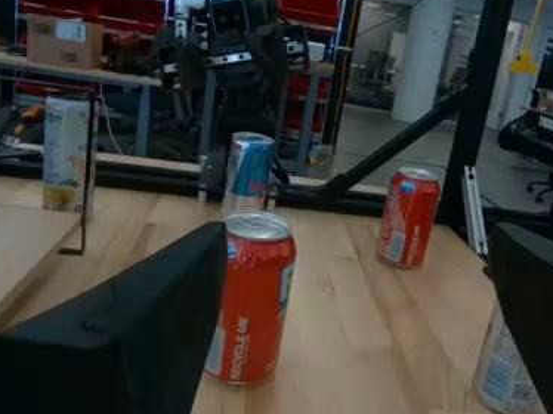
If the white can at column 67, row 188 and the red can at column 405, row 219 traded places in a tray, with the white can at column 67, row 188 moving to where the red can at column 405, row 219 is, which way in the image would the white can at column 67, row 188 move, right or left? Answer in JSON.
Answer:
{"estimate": "right"}
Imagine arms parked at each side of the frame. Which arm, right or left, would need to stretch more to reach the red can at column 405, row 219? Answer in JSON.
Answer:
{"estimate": "left"}
